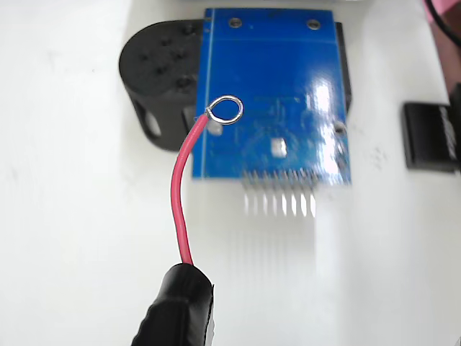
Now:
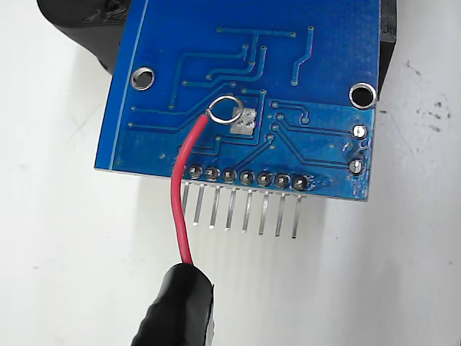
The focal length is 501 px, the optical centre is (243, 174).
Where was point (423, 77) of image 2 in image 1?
[365, 135]
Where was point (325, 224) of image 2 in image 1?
[314, 229]
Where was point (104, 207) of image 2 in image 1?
[157, 234]
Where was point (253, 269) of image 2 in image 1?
[270, 263]
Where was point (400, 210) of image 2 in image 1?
[361, 216]
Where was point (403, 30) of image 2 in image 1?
[349, 106]
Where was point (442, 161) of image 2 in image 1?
[384, 184]
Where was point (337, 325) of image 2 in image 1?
[332, 293]
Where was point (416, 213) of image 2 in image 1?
[372, 217]
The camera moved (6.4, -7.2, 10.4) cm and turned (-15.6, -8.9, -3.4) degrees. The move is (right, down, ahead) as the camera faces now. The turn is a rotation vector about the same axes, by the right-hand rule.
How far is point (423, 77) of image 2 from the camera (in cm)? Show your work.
Same point in image 1: (365, 135)
Lens distortion: too large to triangulate
Estimated depth ≈ 22.5 cm
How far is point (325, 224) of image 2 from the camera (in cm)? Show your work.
Same point in image 1: (314, 229)
Lens distortion: small
Corrected for the turn = (314, 229) rotated by (15.6, 8.9, 3.4) degrees = (398, 98)
Disparity in y = 98 − 224 = -126 px
Pixels from centre = 98 − 174 = -76 px
Depth = (focal length × move down − pixels from centre × move ahead) ÷ disparity = (501 × (-7.2) − (-76) × 10.4) ÷ (-126) = (-3607.2 − (-790.4)) ÷ (-126) = -2816.8 ÷ (-126) = 22.4 cm
